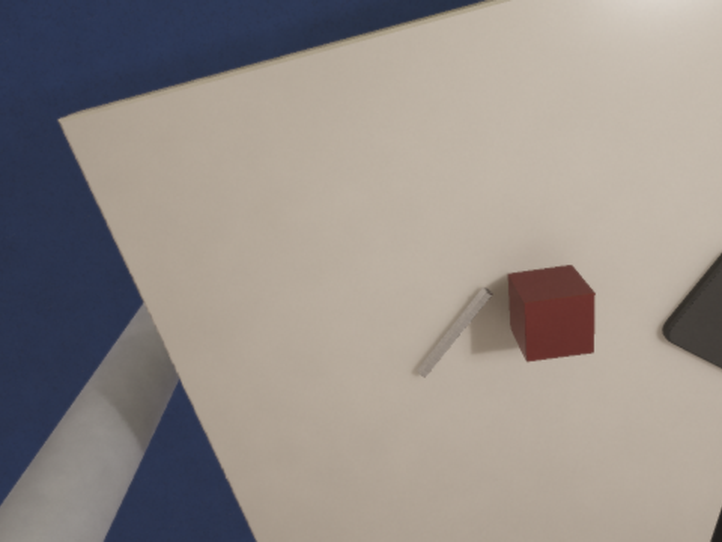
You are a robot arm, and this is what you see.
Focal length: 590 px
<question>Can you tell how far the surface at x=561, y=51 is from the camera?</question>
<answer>32.0 centimetres from the camera.</answer>
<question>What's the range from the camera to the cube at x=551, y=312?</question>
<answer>34.1 centimetres or so.</answer>
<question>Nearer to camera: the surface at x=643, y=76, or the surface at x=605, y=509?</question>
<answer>The surface at x=643, y=76 is nearer the lens.</answer>
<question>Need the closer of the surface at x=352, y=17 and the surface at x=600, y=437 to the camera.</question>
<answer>The surface at x=600, y=437, by the look of it.</answer>
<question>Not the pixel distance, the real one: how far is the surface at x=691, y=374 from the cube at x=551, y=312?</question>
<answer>About 14.8 centimetres.</answer>
